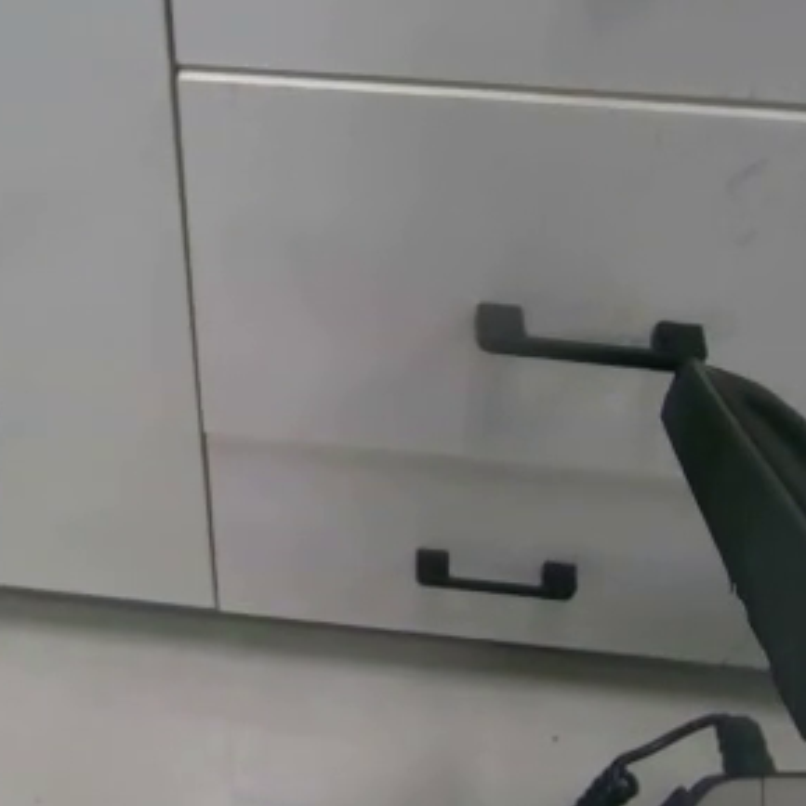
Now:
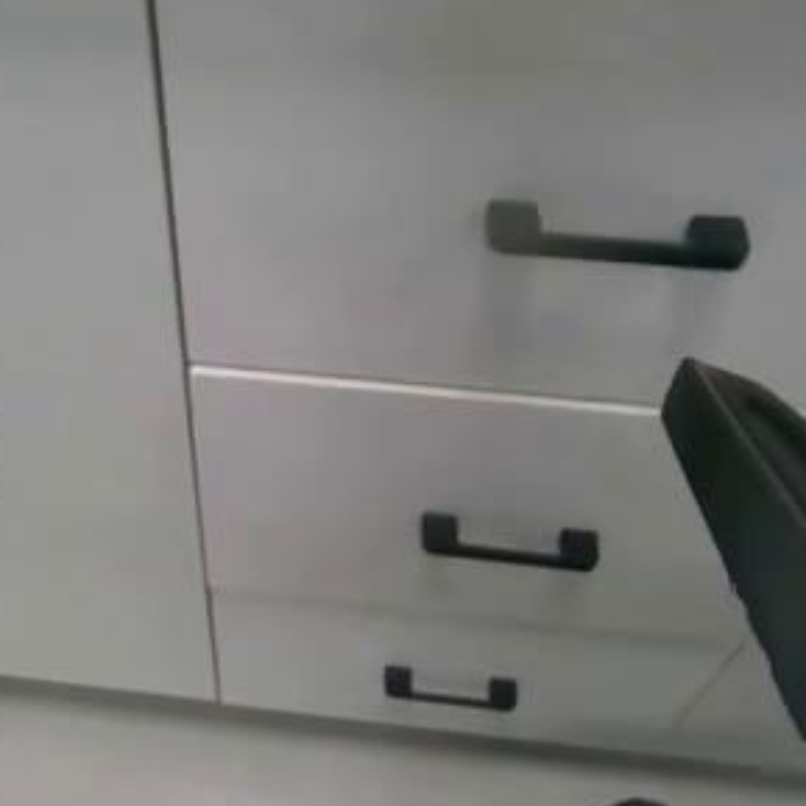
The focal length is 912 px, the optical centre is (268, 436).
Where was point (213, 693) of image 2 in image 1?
[211, 598]
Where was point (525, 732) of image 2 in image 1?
[581, 639]
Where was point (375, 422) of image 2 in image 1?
[415, 156]
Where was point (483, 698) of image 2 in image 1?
[536, 586]
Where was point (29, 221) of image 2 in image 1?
out of view
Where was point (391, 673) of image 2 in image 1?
[424, 557]
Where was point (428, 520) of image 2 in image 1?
[479, 315]
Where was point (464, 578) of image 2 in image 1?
[519, 412]
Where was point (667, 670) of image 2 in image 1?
hidden
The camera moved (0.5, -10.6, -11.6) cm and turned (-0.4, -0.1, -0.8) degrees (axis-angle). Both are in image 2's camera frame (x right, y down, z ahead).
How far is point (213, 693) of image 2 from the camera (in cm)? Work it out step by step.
In image 1: (211, 598)
Lens distortion: small
Corrected for the turn = (211, 598) rotated by (0.4, 0.1, 0.8) degrees = (210, 591)
Shift in y = 591 - 693 = -102 px
Pixels from centre = 591 - 436 = 155 px
Depth = (focal length * move down - pixels from centre * move ahead) / shift = (912 * (-10.6) - 155 * (-11.6)) / (-102) = (-9667.2 - (-1798)) / (-102) = -7869.2 / (-102) = 77.1 cm
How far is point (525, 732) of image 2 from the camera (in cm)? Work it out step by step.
In image 1: (581, 639)
Lens distortion: small
Corrected for the turn = (581, 639) rotated by (0.4, 0.1, 0.8) degrees = (579, 637)
Shift in y = 637 - 732 = -95 px
Pixels from centre = 637 - 436 = 201 px
Depth = (focal length * move down - pixels from centre * move ahead) / shift = (912 * (-10.6) - 201 * (-11.6)) / (-95) = (-9667.2 - (-2331.6)) / (-95) = -7335.6 / (-95) = 77.2 cm
